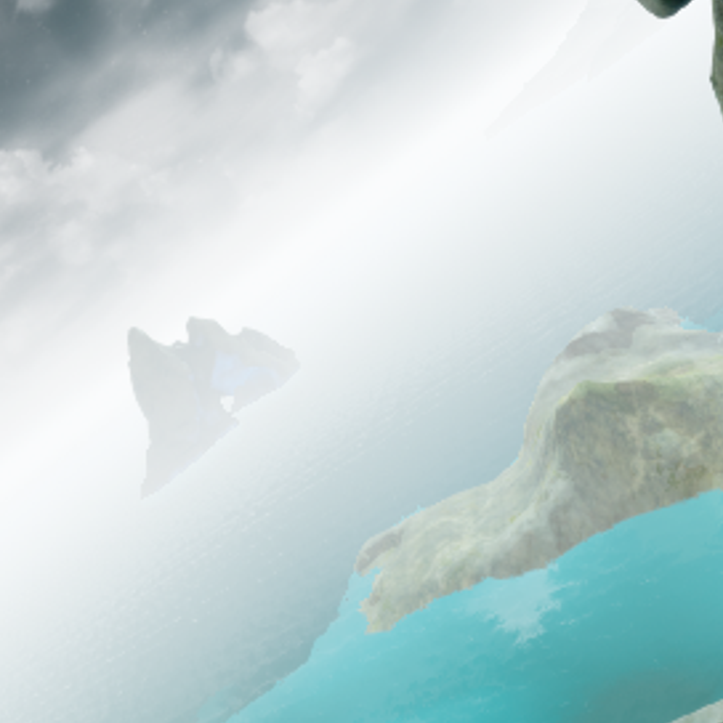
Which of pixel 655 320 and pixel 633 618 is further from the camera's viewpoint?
pixel 655 320

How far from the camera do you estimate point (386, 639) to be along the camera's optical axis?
61824 mm

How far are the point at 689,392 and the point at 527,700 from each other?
835 inches

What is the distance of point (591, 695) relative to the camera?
165 feet

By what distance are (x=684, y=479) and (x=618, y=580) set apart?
23.6ft

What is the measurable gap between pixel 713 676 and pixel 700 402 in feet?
54.1

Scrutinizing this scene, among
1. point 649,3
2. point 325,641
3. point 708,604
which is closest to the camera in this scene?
point 649,3

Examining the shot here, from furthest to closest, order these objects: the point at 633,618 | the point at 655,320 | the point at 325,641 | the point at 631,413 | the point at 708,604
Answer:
the point at 655,320 → the point at 325,641 → the point at 631,413 → the point at 633,618 → the point at 708,604

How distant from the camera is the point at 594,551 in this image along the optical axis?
5590 centimetres

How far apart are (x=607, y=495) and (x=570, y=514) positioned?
8.60 ft

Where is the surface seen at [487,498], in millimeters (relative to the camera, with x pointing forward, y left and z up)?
(69749, -9408, -10739)

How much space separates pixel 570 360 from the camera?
7392 centimetres

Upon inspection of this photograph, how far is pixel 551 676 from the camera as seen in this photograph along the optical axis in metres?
52.3

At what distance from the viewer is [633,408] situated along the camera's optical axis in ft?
189

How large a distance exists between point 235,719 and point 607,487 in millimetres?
34299

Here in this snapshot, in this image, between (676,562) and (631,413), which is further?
(631,413)

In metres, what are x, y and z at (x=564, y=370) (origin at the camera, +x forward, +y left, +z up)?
(73.30, -16.13, -0.66)

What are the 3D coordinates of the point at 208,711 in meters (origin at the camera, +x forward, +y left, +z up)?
(78.16, 14.54, -32.15)

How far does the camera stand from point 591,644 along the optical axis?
5229cm

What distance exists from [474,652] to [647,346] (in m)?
29.5

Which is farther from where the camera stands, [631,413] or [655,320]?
[655,320]

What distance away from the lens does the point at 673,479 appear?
54370 mm

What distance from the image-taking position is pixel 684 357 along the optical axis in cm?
6769
